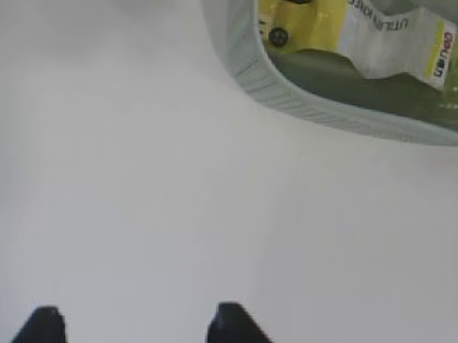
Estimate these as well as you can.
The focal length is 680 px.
Prompt: What's the fingertip-to-target distance if the target is the waste paper at (357, 20)?
Response: ~11.3 inches.

